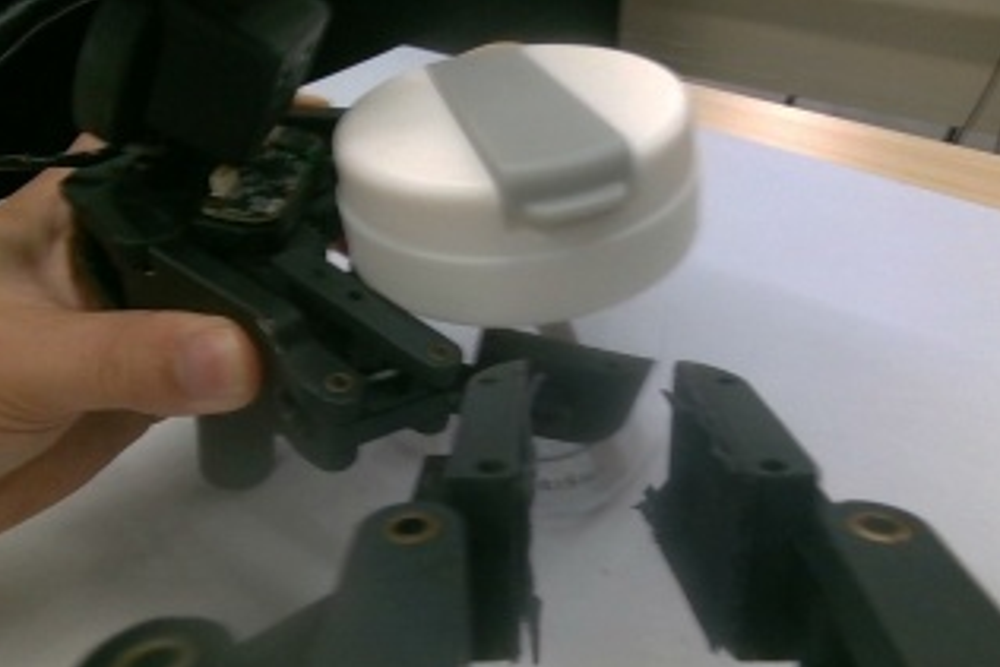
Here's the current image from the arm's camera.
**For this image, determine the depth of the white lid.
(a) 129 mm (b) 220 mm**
(a) 129 mm

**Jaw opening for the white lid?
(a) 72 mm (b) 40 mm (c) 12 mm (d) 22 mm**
(a) 72 mm

